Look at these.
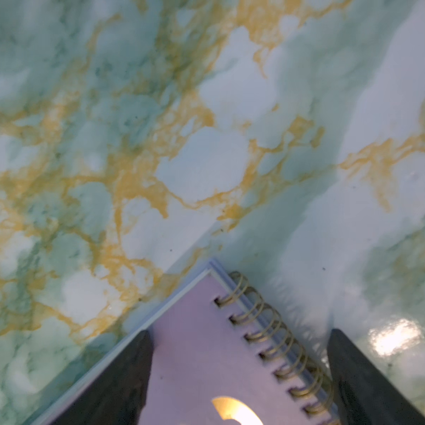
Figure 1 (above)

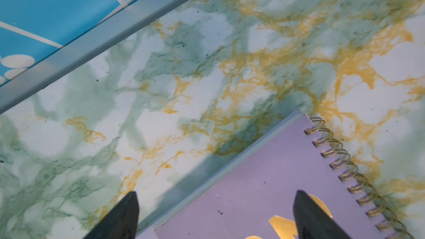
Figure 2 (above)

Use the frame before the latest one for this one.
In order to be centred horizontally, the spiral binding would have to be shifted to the left.
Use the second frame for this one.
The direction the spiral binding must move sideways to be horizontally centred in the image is left.
